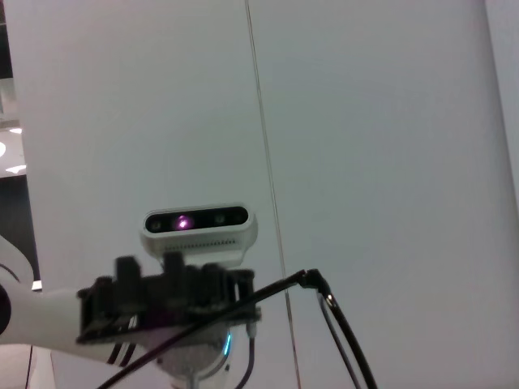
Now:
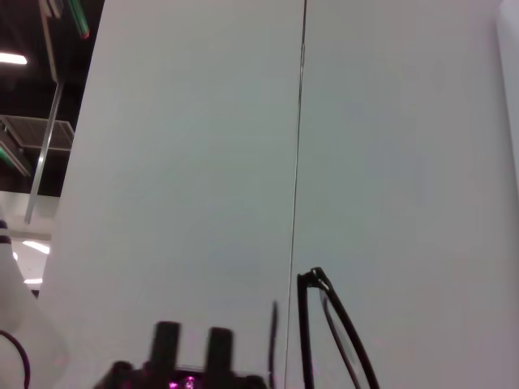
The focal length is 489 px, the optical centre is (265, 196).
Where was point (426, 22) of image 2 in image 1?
out of view
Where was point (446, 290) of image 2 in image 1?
[416, 105]
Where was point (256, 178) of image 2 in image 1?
[209, 30]
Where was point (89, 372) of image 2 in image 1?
[99, 250]
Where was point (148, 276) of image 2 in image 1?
[127, 154]
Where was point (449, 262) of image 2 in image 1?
[417, 77]
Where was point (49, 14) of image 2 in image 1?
out of view
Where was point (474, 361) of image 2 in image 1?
[448, 165]
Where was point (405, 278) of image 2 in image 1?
[375, 102]
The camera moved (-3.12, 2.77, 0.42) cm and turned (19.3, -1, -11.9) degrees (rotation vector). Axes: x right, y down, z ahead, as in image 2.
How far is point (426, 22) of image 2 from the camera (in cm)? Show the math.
Match in image 1: out of view, so can't triangulate
Depth: about 101.5 cm
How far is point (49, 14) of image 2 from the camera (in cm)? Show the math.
Match in image 1: out of view, so can't triangulate
Depth: about 295.1 cm
